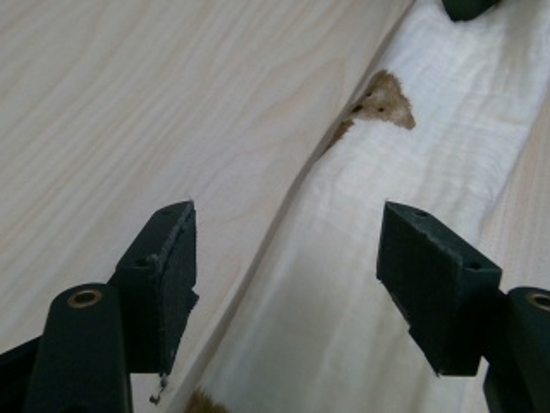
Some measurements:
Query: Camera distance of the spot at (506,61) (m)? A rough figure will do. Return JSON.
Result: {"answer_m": 0.19}
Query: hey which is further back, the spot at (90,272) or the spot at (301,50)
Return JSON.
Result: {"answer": "spot at (301,50)"}
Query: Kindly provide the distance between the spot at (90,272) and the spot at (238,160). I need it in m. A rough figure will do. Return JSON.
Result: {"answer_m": 0.08}
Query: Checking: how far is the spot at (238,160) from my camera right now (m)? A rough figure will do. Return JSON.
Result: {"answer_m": 0.17}
